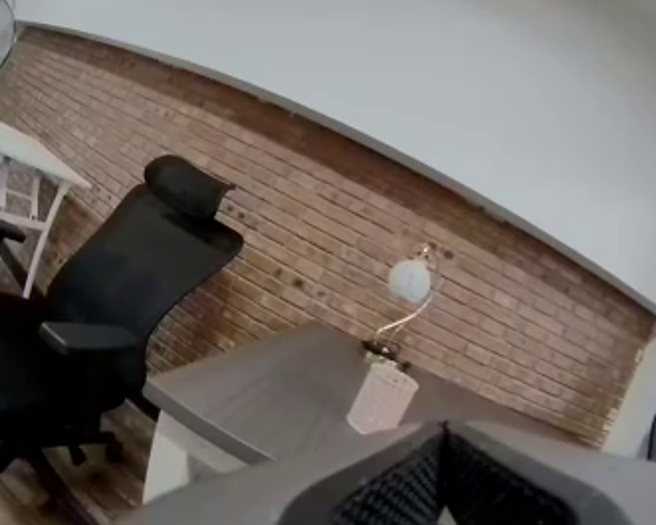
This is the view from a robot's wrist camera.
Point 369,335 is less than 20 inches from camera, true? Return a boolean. false
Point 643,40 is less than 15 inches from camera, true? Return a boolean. false
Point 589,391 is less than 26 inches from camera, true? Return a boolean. false
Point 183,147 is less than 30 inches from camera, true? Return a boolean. false
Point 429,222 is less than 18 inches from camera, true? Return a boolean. false
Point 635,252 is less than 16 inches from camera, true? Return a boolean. false
